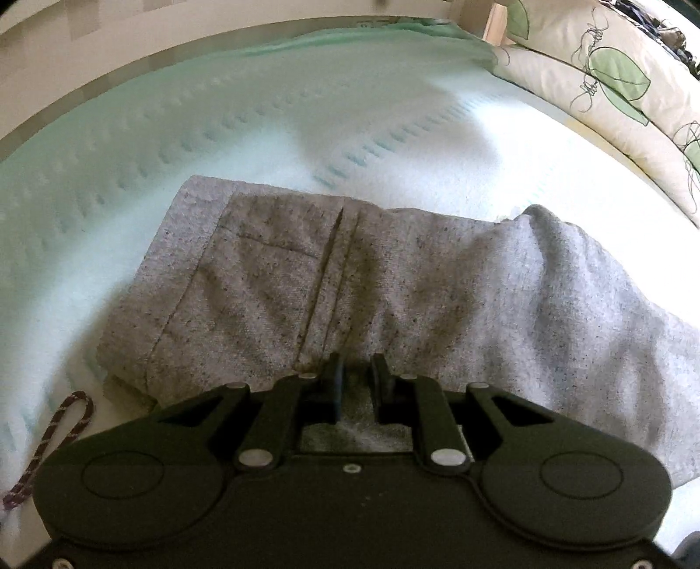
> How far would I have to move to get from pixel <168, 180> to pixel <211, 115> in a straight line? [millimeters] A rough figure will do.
122
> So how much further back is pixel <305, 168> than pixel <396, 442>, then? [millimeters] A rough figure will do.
123
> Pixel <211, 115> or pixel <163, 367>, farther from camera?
pixel <211, 115>
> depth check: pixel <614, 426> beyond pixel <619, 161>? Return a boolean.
False
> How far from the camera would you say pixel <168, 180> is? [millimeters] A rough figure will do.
234
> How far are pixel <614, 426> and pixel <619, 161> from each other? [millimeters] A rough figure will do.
569
